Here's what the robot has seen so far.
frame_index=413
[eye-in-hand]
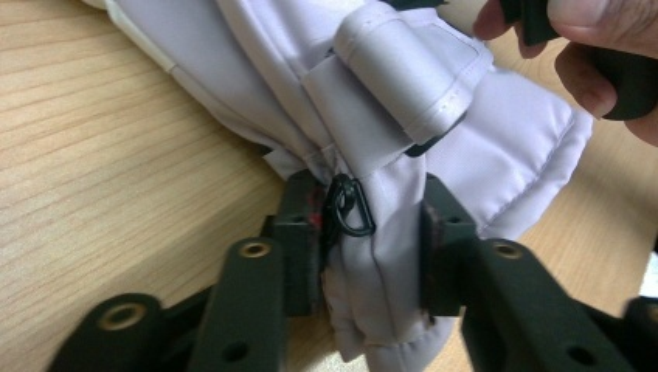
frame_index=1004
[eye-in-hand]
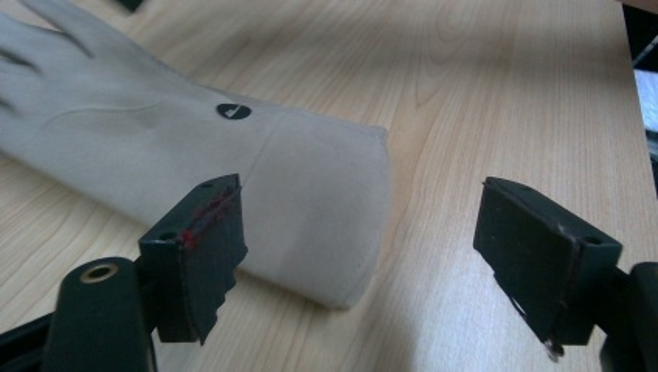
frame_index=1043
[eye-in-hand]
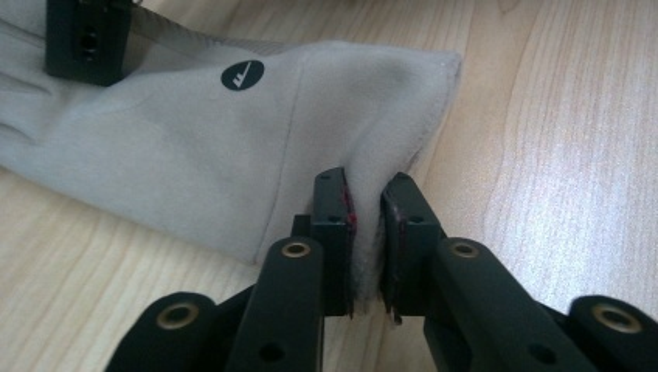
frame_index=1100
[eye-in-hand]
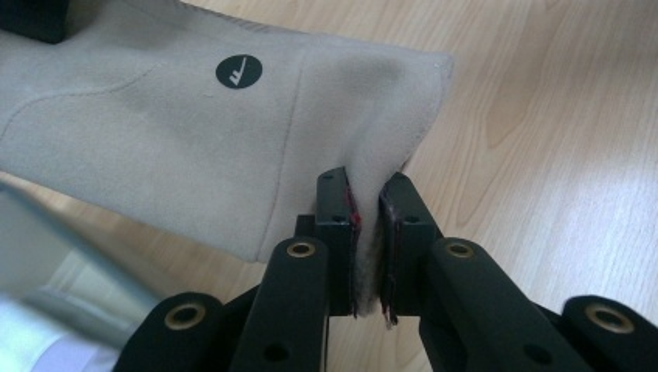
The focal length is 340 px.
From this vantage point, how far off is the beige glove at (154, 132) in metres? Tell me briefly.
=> About 0.139m from the camera.
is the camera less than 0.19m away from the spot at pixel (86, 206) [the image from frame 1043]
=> Yes.
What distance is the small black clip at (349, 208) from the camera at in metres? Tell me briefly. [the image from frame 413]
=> About 0.087m from the camera.
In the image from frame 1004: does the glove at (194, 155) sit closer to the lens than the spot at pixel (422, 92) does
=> Yes.
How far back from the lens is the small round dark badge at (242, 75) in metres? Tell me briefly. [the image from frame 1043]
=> Maybe 0.137m.
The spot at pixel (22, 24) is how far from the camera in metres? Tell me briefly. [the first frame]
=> 0.107m from the camera.
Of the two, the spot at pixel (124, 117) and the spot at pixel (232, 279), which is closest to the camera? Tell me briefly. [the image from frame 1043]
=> The spot at pixel (232, 279).
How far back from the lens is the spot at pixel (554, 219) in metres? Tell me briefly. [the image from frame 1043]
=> That's 0.105m.
